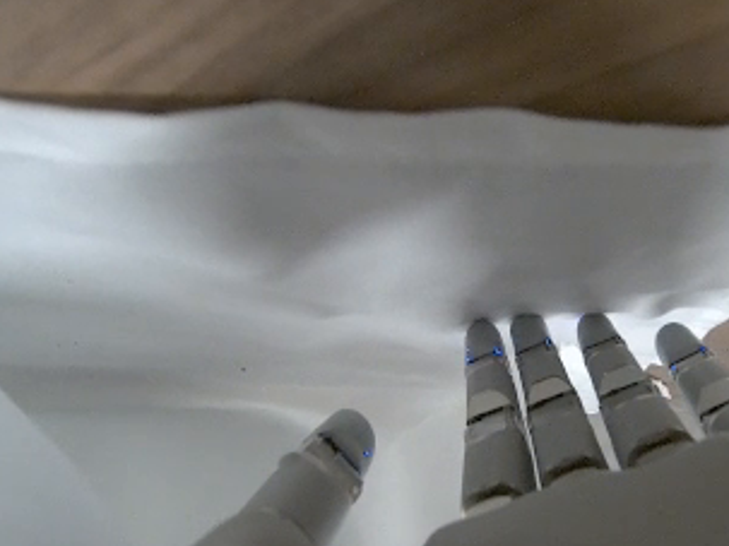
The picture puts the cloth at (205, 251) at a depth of 4.9 in.
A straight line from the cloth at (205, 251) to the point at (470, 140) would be 2.4 in long.
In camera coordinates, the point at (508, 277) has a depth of 5.0 in.
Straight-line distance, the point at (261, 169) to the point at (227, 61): 0.7 in.
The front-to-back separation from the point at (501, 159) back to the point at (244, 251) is 1.2 in.
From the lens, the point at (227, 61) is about 3.4 in away.
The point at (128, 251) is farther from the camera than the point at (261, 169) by 1.1 in.
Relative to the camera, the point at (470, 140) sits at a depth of 3.6 in.
